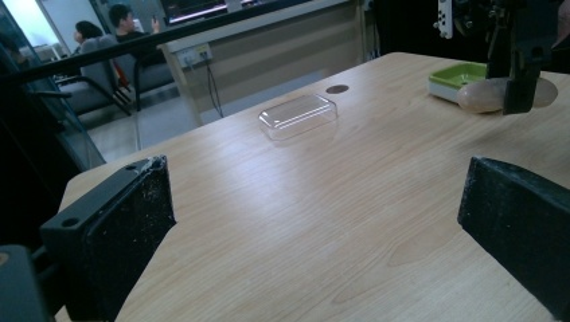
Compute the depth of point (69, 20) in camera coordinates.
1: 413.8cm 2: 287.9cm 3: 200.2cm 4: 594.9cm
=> 2
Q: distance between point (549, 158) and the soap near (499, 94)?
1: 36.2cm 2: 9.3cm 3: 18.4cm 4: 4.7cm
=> 2
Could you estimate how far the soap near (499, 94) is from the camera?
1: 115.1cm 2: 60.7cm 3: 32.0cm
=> 3
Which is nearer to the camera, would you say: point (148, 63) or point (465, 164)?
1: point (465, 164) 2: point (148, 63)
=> 1
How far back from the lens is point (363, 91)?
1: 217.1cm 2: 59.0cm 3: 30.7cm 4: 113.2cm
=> 2
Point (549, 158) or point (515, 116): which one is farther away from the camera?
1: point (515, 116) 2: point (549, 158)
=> 1
